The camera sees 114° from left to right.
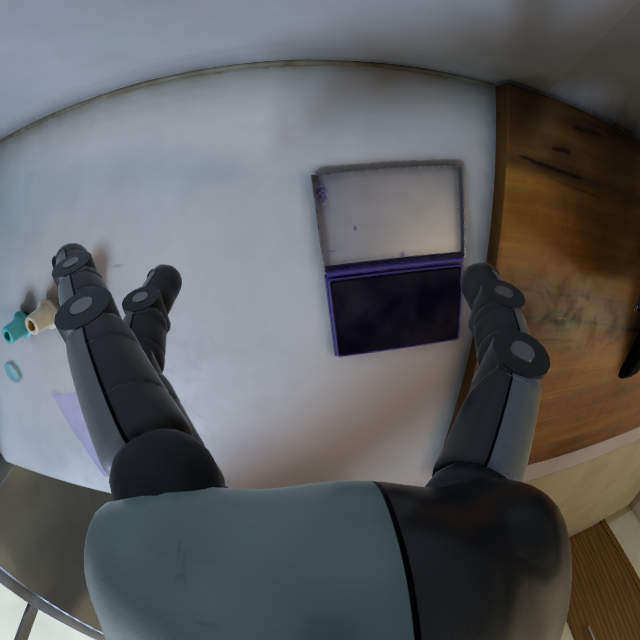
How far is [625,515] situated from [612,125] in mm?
3983

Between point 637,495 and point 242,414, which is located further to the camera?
point 637,495

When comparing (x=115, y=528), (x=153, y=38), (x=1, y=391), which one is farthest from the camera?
(x=1, y=391)

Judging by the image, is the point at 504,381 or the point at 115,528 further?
the point at 504,381

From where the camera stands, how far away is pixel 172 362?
0.28 meters

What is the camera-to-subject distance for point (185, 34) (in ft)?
0.39

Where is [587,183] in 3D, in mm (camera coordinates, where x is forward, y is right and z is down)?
(200, 239, -122)

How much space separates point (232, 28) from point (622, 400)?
0.60m

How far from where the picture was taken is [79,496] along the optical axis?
0.74 m

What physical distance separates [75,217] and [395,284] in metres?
0.28

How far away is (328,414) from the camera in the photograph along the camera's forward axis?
1.020 ft

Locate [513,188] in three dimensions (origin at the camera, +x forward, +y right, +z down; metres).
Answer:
(0.205, 0.151, -0.102)

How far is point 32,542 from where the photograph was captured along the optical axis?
18.45 inches

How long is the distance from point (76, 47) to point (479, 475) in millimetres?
249

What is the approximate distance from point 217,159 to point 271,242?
77 mm

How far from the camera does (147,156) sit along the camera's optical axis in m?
0.20

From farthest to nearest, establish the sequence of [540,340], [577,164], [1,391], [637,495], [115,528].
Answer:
[637,495] > [1,391] > [540,340] > [577,164] > [115,528]

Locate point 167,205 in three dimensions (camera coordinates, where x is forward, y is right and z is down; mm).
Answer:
(223, -120, -90)

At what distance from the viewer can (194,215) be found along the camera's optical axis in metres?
0.23

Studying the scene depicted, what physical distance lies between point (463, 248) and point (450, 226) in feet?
0.07

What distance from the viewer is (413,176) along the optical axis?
8.68 inches

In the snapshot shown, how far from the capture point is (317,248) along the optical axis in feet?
0.80

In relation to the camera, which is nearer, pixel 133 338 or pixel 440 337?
pixel 133 338
